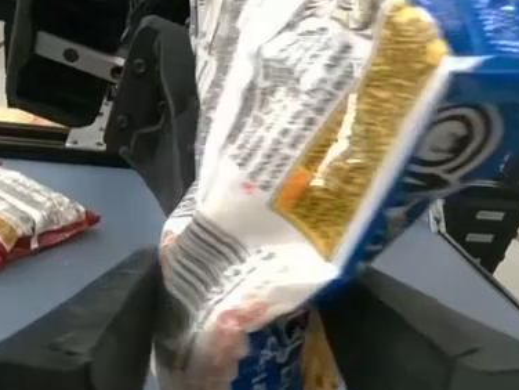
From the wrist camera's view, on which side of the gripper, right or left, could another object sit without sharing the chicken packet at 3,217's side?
right
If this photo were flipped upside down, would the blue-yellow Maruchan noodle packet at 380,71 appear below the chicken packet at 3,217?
yes
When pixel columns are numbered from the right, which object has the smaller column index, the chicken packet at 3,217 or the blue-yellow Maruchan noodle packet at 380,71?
the blue-yellow Maruchan noodle packet
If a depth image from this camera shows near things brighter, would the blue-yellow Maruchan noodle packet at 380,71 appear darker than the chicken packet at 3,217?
no
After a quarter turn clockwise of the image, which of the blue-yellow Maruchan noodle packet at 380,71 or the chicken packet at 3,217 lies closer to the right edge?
the blue-yellow Maruchan noodle packet
